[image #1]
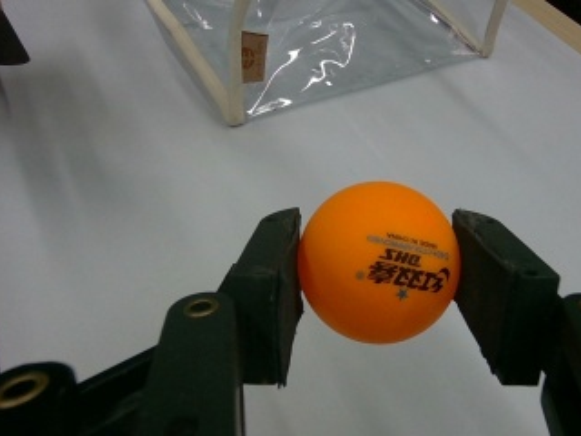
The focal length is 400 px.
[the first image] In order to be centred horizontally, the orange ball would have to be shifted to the left.
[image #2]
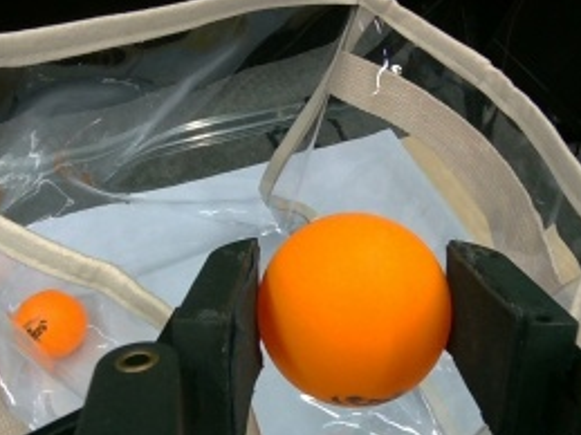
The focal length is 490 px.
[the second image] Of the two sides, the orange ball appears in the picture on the left.
